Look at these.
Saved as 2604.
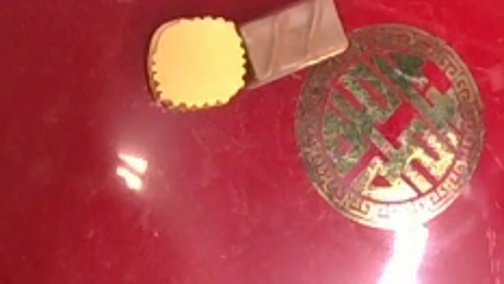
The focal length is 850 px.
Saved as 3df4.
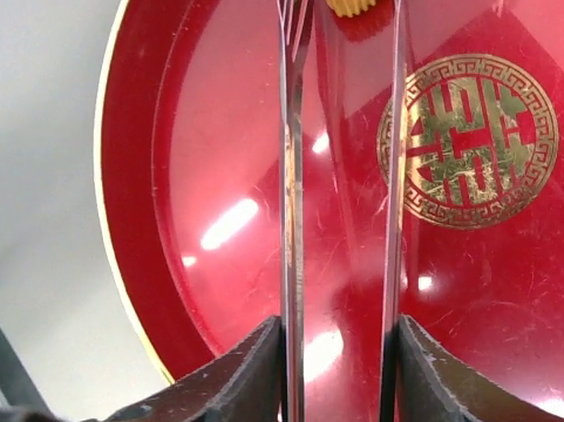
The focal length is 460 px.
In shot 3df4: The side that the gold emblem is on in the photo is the right.
